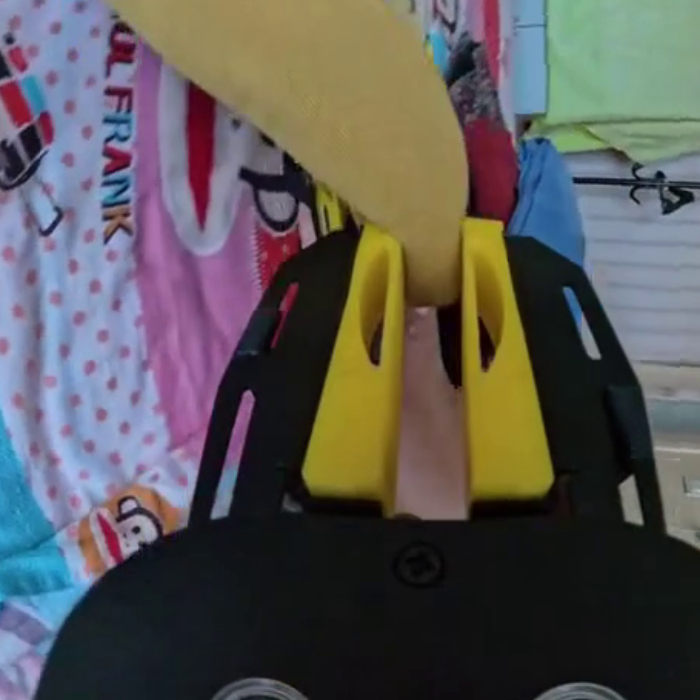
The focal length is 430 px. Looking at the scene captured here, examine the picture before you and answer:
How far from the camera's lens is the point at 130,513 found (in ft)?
0.864

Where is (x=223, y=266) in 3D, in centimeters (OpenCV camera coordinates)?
(-9.2, -5.6, 30.8)

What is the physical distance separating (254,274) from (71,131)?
170 millimetres

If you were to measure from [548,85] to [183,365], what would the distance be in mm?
1749

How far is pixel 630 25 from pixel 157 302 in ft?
6.305

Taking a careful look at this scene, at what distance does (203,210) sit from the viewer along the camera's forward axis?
283 mm

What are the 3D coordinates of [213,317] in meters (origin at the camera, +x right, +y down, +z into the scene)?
(-0.098, -0.019, 0.308)

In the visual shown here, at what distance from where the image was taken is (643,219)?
1737 mm

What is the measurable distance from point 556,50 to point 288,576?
1.903 meters

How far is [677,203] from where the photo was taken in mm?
1496

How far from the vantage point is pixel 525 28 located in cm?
130.8

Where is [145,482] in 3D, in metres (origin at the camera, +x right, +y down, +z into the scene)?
(-0.133, 0.090, 0.272)

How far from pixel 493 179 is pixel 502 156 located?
4.4 cm

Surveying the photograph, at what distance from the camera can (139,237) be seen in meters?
0.249

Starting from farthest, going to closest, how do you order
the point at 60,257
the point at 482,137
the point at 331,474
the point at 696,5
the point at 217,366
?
the point at 696,5, the point at 482,137, the point at 217,366, the point at 60,257, the point at 331,474

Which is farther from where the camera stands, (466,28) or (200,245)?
(466,28)

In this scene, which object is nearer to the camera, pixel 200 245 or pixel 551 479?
pixel 551 479

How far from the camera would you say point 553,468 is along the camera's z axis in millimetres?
67

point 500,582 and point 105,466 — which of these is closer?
point 500,582

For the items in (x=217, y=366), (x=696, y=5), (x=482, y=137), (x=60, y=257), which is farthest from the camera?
(x=696, y=5)

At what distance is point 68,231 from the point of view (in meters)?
0.212

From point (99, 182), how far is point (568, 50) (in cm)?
180.7

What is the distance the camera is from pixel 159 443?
0.916 ft
